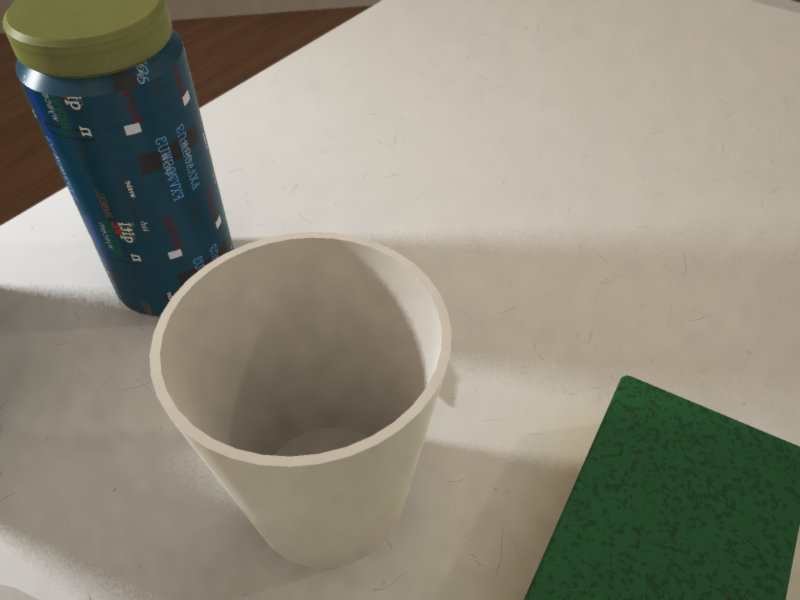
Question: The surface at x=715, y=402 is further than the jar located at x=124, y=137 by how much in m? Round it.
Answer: It's 0.05 metres deeper.

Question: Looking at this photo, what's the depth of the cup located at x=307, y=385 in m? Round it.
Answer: 0.28 metres.

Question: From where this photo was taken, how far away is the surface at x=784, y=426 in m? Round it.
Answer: I'd estimate 0.31 metres.

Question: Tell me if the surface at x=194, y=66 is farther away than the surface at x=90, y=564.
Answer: yes

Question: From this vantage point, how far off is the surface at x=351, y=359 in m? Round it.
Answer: It's 0.27 metres away.

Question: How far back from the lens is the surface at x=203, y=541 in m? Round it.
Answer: Approximately 0.27 metres.

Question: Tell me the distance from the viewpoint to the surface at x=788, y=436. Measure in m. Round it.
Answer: Estimated at 0.30 metres.

